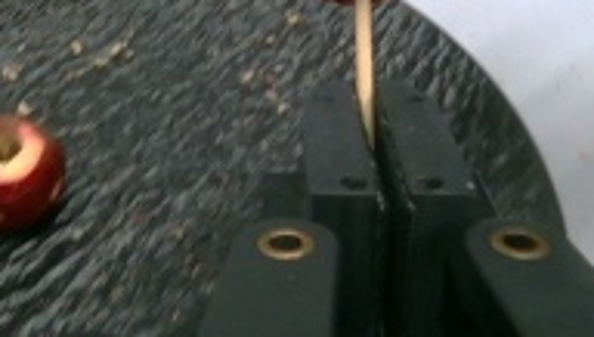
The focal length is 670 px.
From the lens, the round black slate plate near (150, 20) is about 22.1 cm away.
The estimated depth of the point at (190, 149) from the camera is 19.7 cm.
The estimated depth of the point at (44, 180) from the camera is 16.7 cm.
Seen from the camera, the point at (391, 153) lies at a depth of 8.3 cm.
